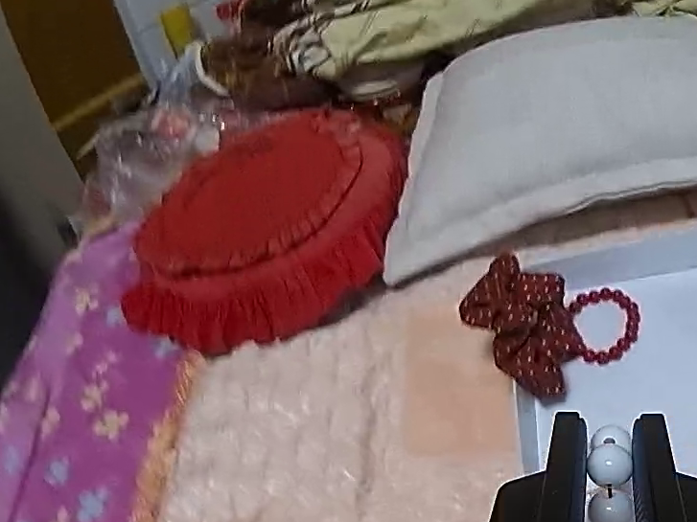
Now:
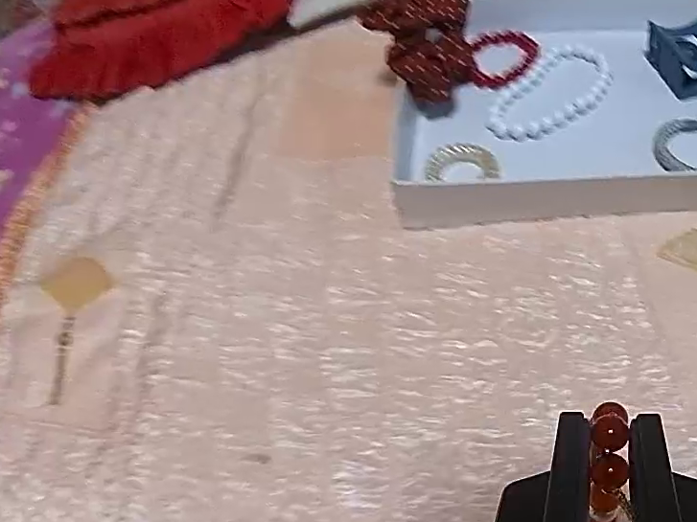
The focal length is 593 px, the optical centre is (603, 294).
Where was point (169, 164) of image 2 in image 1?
[297, 447]
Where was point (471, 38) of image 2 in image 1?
[569, 303]
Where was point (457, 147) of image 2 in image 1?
hidden
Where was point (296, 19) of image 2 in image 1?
[390, 276]
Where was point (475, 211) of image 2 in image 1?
hidden
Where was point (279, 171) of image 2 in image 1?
[411, 469]
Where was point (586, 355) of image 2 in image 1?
out of view
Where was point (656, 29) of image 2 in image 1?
out of view
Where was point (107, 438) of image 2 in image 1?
out of view
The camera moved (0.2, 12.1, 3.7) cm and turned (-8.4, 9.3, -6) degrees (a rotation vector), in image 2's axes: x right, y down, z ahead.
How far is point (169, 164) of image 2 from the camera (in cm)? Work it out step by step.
In image 1: (297, 447)
Lens distortion: too large to triangulate
Estimated depth ≈ 31.9 cm
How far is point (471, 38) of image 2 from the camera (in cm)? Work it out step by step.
In image 1: (569, 303)
Lens distortion: too large to triangulate
Estimated depth ≈ 41.3 cm
